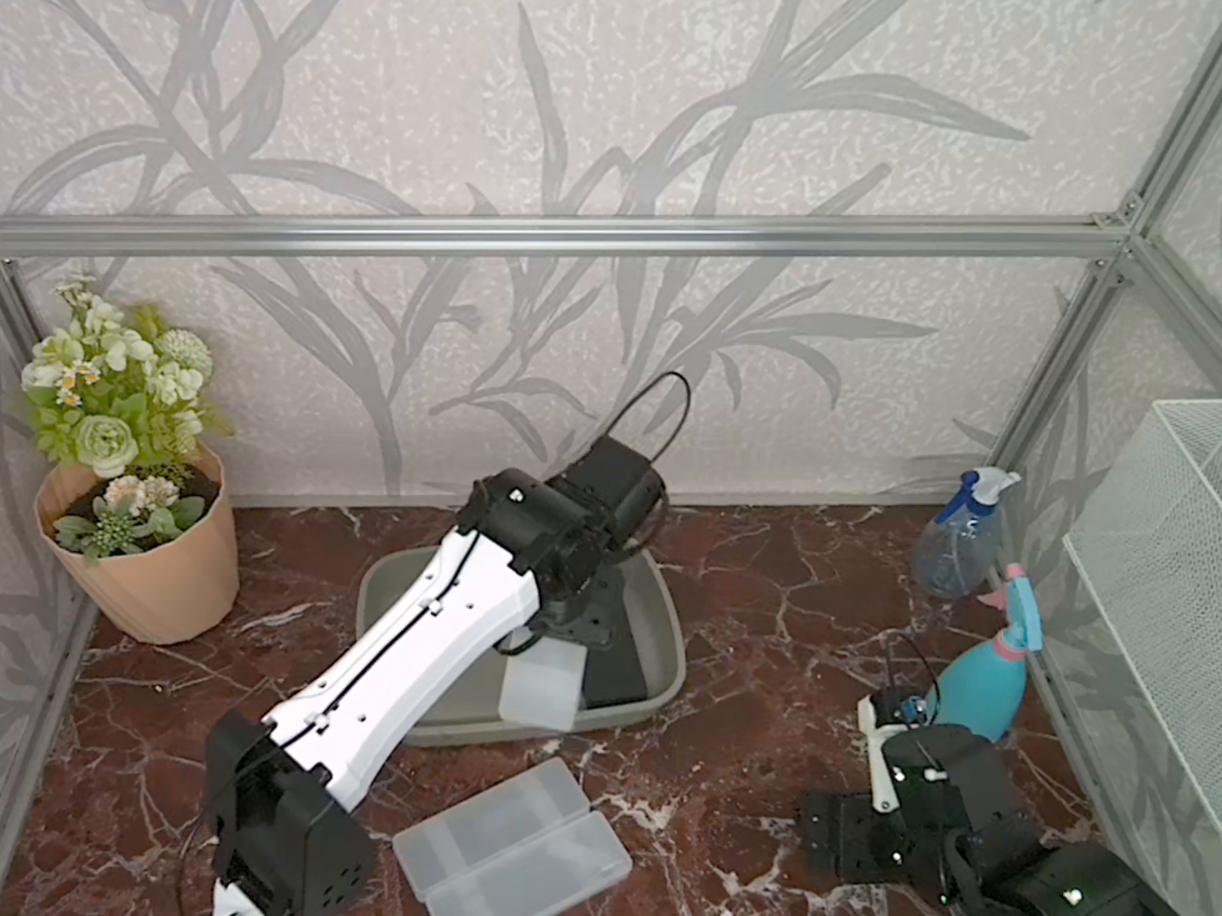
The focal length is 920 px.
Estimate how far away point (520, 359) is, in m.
1.114
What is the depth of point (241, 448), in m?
1.216
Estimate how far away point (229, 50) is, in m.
0.847
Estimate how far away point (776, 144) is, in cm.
92.0
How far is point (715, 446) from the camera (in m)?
1.216
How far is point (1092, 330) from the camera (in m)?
1.032
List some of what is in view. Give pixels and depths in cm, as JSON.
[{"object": "clear blue-capped spray bottle", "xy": [952, 557], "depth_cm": 116.4}, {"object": "artificial white green flowers", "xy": [116, 403], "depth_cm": 92.4}, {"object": "terracotta flower pot", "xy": [183, 581], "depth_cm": 95.9}]
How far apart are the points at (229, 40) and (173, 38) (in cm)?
5.1
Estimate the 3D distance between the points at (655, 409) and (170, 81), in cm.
63.9
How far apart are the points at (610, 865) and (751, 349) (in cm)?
62.4
